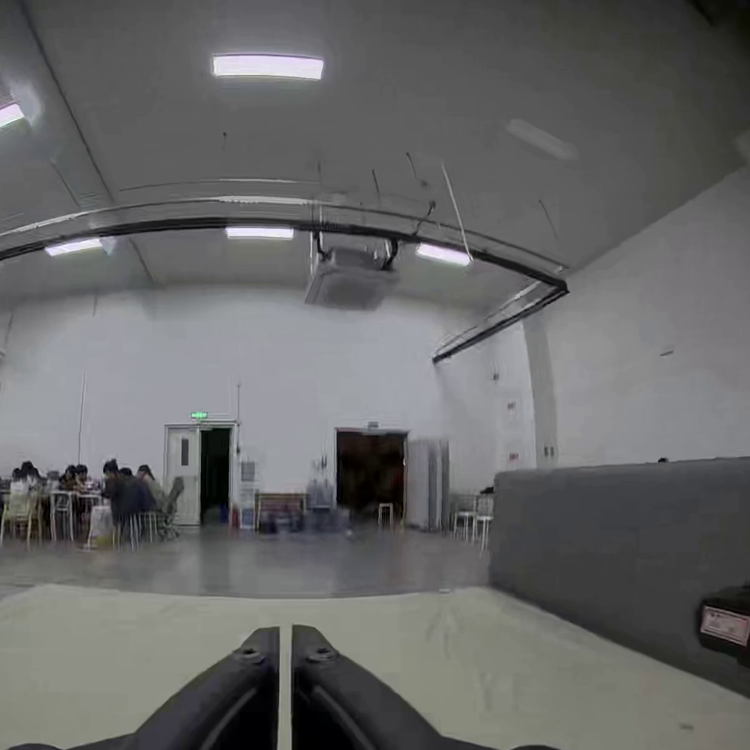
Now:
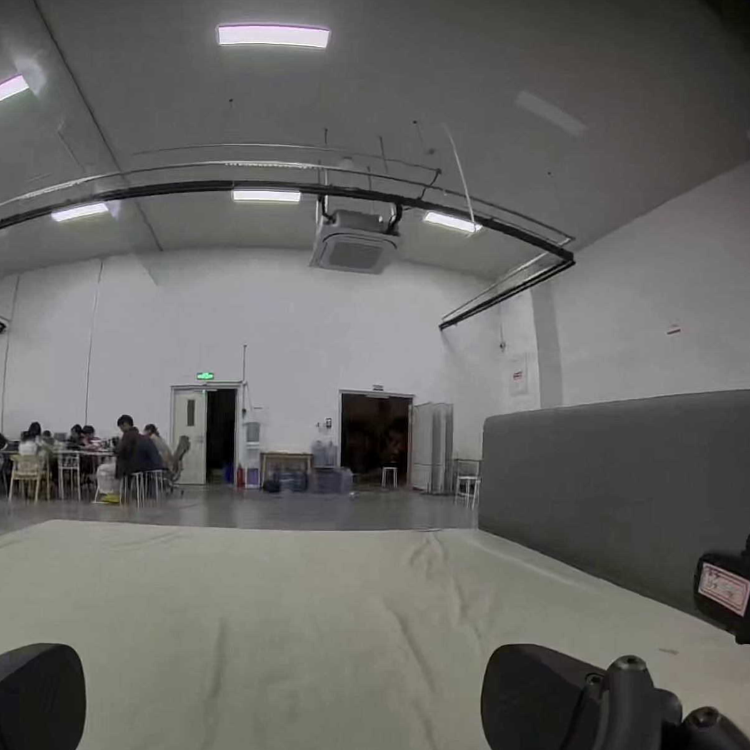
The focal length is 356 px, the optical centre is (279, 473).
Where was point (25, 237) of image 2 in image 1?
[20, 270]
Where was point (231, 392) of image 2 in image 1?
[225, 431]
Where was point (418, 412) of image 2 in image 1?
[414, 448]
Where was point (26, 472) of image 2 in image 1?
[17, 512]
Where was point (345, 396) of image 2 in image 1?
[341, 434]
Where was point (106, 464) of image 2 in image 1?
[99, 506]
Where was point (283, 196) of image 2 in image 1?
[277, 233]
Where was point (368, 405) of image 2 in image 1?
[362, 441]
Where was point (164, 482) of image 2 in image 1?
[158, 524]
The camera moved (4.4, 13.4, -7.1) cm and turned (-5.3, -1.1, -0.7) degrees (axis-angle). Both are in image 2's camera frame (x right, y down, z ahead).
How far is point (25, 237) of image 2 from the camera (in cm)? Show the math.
Match in image 1: (20, 270)
Lens distortion: too large to triangulate
Depth by eye ≈ 511.2 cm
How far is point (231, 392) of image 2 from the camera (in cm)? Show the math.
Match in image 1: (225, 431)
Lens distortion: small
Without the rotation = (225, 431) rotated by (5.3, 1.1, 0.7) degrees = (232, 397)
Parallax in y = 397 − 392 = 5 px, too small to triangulate
Depth by eye ≈ 728.4 cm
